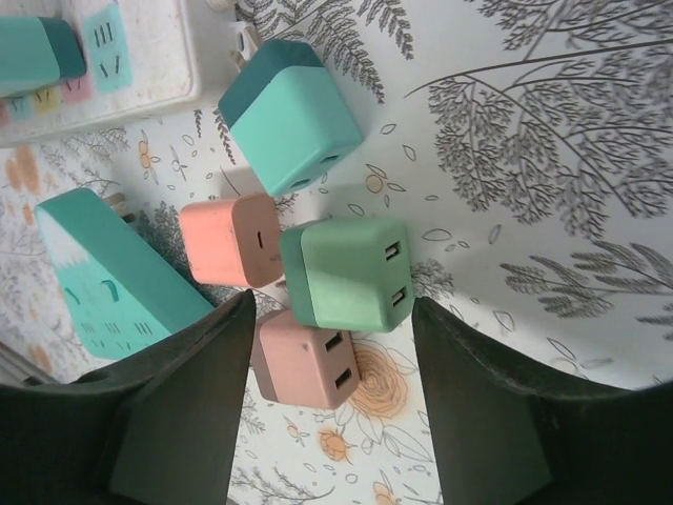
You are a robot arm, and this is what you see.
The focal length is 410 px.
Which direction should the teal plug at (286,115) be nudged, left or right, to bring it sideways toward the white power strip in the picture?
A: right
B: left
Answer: B
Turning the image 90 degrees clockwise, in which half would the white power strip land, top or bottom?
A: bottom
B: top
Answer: B
